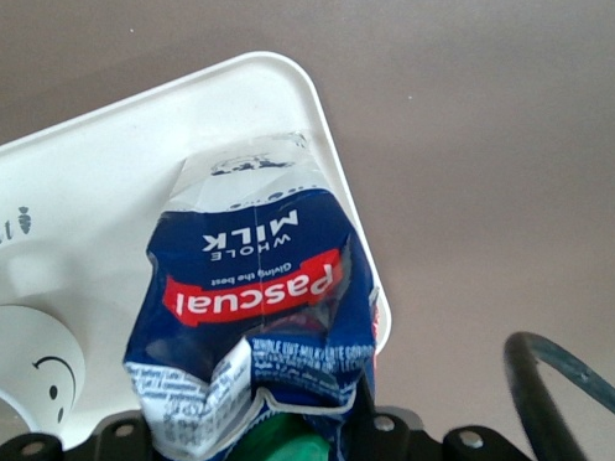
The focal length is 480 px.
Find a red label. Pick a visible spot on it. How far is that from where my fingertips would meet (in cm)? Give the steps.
Where the fingertips would meet: at (265, 382), depth ≈ 16.4 cm
Red label: at (197, 305), depth ≈ 13.0 cm
Forward = object depth − fingertip depth = 13.0 − 16.4 = -3.4 cm
Right of the fingertips ≈ -1.6 cm
Down from the fingertips ≈ -3.3 cm
Total distance = √(forward² + right² + down²) = √((-3.4)² + (-1.6)² + (-3.3)²) = 5.0 cm
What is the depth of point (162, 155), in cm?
28.7
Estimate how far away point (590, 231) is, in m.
0.35
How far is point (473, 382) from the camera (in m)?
0.36
